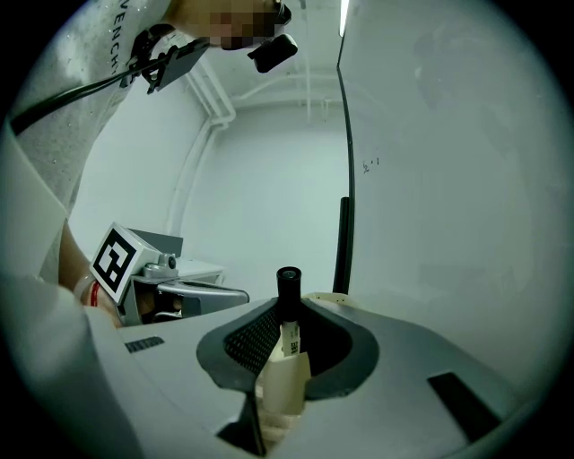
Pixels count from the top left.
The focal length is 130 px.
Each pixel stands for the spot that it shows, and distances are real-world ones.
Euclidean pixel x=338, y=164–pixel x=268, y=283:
1.72m
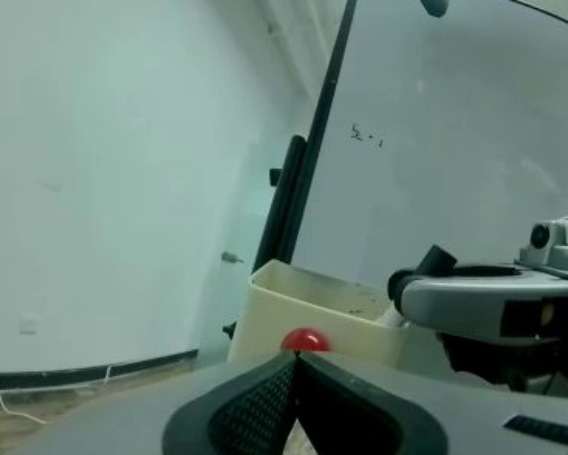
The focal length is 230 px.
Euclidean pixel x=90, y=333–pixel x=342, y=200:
1.75m
